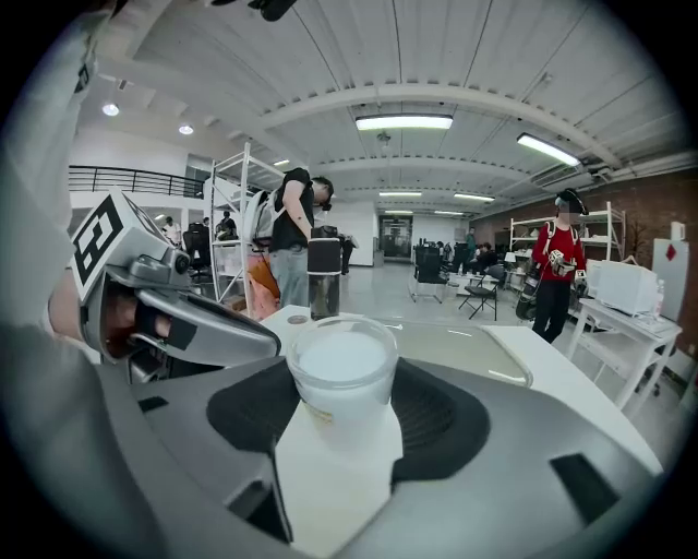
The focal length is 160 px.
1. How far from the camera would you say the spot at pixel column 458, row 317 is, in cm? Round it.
216 cm
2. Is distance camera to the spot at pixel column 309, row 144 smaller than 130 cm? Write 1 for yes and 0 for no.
0
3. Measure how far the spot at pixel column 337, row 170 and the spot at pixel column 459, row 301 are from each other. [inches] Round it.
154 in
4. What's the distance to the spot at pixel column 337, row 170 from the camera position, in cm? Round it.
356 cm
